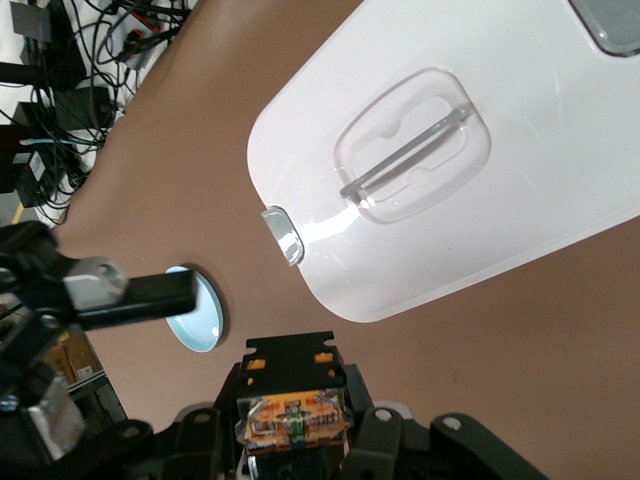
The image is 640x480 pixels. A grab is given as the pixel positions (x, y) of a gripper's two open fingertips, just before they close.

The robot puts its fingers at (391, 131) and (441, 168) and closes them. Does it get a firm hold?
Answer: Yes

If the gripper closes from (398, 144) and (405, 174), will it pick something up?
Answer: Yes

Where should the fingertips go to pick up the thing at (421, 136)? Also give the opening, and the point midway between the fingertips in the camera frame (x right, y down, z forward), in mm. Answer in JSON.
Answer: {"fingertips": [[390, 143], [408, 174]], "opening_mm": 29, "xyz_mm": [62, -66, 308]}

